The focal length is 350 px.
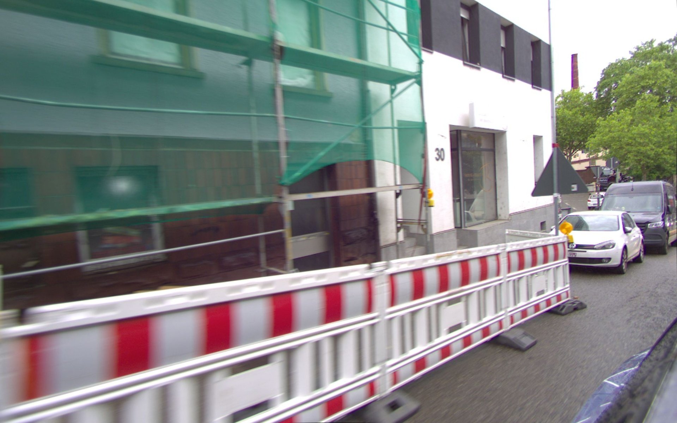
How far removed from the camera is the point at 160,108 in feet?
12.2

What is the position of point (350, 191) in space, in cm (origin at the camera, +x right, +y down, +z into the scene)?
(26, -24, 548)

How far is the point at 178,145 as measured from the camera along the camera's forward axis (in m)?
4.31

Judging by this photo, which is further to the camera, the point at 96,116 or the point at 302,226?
the point at 302,226

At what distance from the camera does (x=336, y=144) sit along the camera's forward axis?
5.39 metres

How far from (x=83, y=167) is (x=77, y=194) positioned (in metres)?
0.45

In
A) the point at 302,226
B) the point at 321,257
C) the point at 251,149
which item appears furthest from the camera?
the point at 302,226

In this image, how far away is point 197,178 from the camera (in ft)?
15.2

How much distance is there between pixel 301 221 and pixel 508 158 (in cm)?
716

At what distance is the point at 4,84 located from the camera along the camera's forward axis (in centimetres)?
352

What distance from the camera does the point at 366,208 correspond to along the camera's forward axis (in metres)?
6.88

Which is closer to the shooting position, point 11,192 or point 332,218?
point 11,192

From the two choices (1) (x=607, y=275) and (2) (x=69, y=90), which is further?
(1) (x=607, y=275)

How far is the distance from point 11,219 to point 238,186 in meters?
2.48

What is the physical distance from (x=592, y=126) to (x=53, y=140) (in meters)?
56.8

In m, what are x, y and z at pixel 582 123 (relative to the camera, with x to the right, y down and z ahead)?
(32.67, -10.59, 45.96)

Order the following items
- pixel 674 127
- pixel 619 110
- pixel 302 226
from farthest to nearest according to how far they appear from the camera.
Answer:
1. pixel 619 110
2. pixel 674 127
3. pixel 302 226

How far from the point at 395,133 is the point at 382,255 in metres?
2.48

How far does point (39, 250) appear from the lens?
12.2 feet

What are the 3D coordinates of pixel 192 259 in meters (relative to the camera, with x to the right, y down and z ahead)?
(-1.90, 0.68, 4.71)

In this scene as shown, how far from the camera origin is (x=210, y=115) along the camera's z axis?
4.67 m

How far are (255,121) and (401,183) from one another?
349cm

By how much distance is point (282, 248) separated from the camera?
5595mm
